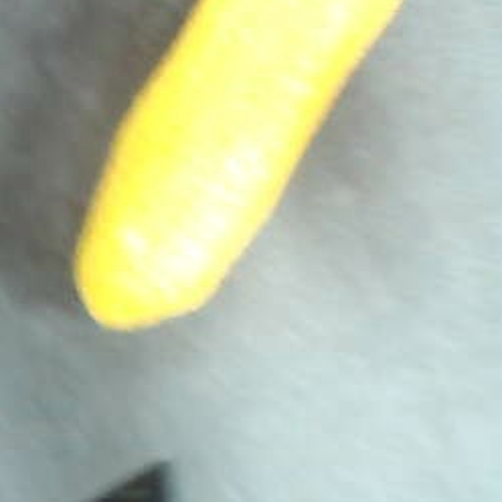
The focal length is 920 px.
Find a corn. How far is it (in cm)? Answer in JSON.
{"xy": [252, 84], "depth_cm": 21.3}
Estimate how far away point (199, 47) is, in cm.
21.4
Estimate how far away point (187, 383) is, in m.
0.243
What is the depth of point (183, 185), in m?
0.212
